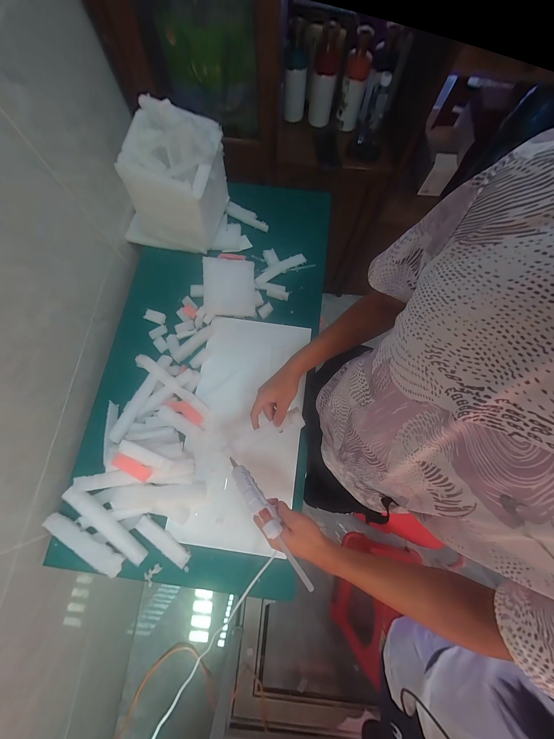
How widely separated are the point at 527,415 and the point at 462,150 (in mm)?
1237

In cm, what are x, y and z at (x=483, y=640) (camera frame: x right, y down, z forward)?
(25.1, 32.8, 31.4)

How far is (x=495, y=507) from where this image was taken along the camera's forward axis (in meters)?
0.22

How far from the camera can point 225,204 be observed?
0.85 m

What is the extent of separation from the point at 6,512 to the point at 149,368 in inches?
16.56

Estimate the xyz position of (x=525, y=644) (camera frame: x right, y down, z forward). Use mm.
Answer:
(228, 253, 238)

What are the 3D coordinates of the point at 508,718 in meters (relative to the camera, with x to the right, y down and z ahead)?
(0.440, 0.663, 0.493)

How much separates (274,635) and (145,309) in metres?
1.54

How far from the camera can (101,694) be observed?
1.09 m

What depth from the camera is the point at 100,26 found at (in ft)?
2.11

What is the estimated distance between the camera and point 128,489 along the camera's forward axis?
59.4cm

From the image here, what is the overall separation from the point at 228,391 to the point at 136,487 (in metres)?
0.31

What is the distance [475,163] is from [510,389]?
120.7 cm

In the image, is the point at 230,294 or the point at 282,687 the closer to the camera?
the point at 230,294

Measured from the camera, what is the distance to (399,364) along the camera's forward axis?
279 mm

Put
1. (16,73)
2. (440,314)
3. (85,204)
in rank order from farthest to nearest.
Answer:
(85,204) > (16,73) > (440,314)

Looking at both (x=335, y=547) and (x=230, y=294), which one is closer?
(x=335, y=547)

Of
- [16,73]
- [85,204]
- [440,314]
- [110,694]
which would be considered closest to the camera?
[440,314]

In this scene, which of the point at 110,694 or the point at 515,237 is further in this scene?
the point at 110,694

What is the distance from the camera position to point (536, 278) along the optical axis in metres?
0.17

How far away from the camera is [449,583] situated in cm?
36.6

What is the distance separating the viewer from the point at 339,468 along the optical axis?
0.58m

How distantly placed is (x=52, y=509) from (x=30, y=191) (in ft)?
2.40
